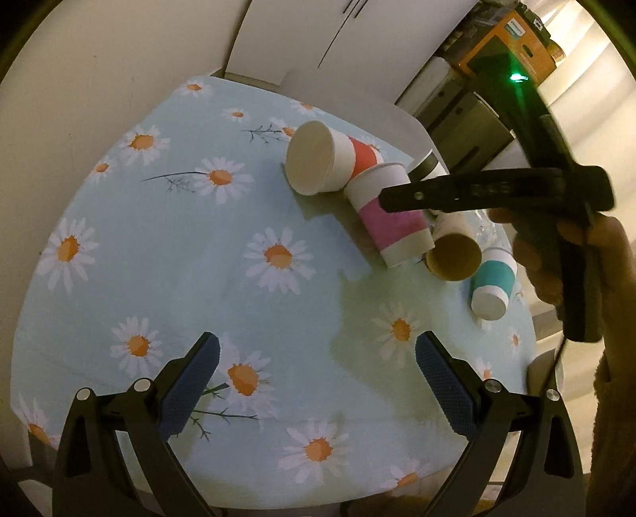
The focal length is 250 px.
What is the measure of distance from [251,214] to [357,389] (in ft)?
0.56

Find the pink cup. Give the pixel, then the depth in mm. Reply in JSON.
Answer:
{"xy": [392, 219], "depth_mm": 213}

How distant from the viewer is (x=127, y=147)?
0.17 m

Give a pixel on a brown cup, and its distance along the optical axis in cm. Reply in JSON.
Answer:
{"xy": [455, 255], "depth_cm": 27.1}

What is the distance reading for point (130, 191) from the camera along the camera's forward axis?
16.0 cm

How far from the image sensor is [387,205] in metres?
0.17

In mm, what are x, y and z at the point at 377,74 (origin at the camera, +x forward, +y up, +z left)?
(1037, 1070, -321)

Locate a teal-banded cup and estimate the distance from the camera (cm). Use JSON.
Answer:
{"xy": [493, 282], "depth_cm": 26.6}

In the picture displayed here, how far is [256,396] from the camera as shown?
143 mm

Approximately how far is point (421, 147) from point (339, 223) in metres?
0.53

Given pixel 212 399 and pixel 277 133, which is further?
pixel 277 133

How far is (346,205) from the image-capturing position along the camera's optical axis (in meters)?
0.27

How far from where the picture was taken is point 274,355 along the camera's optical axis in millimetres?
162

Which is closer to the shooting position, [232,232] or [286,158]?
[232,232]

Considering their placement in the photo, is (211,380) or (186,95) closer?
(211,380)

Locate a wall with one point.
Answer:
(99, 80)

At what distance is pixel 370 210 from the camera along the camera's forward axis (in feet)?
0.73

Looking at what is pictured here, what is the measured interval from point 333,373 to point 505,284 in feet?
0.85

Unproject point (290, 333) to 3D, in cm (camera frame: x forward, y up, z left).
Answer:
(17.5, -4.9, 2.1)

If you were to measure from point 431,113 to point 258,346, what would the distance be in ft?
4.17

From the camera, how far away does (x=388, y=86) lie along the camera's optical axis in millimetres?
1094
